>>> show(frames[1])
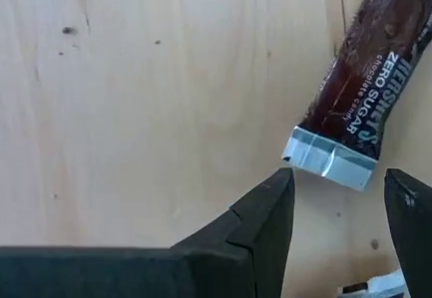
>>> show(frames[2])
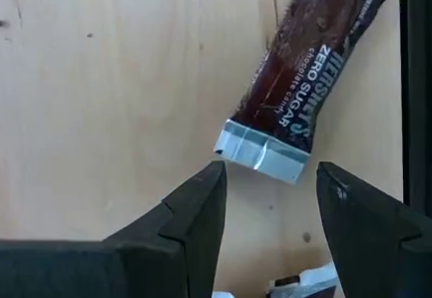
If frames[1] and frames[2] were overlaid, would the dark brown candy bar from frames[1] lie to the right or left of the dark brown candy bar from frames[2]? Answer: right
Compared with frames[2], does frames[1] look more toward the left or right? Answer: left
